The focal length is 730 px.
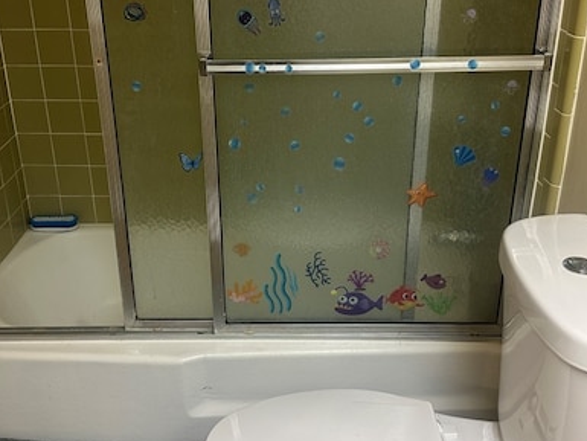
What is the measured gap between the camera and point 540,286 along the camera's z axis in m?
1.21

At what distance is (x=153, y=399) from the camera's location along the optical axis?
1846 millimetres

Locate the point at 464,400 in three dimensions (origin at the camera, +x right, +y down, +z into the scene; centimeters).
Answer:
(43, 45, 187)

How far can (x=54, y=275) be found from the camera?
241 cm

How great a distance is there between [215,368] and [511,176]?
86 cm

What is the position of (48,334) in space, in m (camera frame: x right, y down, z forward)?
(-0.63, 0.29, 1.87)

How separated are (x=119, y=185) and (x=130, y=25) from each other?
1.25ft

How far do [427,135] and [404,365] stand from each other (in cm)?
58

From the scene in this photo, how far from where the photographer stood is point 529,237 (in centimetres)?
134

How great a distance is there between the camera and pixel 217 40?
157 centimetres

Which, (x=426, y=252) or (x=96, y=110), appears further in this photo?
(x=96, y=110)

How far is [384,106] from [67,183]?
131cm

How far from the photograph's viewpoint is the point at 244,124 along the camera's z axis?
166 cm

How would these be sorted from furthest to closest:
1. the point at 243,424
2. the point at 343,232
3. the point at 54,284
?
the point at 54,284 > the point at 343,232 > the point at 243,424

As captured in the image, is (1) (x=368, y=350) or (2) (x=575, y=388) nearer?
(2) (x=575, y=388)

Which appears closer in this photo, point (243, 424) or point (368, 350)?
point (243, 424)

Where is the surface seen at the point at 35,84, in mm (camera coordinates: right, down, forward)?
(-841, -443, 2355)

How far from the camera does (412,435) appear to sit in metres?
1.48

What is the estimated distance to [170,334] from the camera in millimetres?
1872

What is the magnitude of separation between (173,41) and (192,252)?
20.8 inches

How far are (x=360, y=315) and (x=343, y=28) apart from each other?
2.39 ft

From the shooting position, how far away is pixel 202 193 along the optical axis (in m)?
1.73

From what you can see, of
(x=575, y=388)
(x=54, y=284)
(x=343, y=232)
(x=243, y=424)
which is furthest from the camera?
(x=54, y=284)
